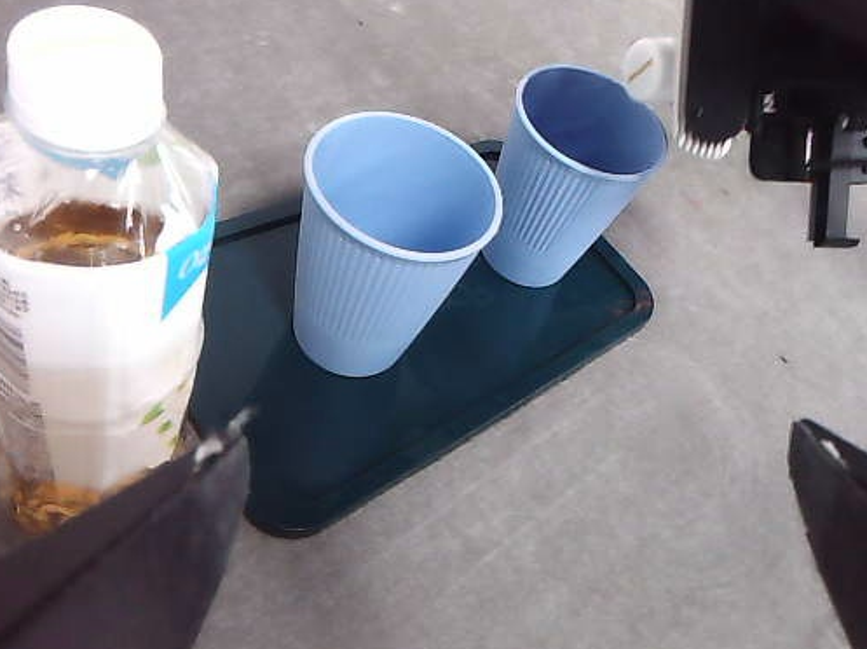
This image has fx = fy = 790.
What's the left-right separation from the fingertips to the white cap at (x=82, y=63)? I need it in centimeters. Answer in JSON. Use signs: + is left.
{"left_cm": 9.6}
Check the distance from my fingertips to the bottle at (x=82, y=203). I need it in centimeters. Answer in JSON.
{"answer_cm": 13.0}
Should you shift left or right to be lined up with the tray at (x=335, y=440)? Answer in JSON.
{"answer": "left"}
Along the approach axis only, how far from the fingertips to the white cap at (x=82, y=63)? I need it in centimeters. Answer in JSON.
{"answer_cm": 7.1}
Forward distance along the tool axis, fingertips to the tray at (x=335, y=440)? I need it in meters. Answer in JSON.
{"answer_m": 0.207}
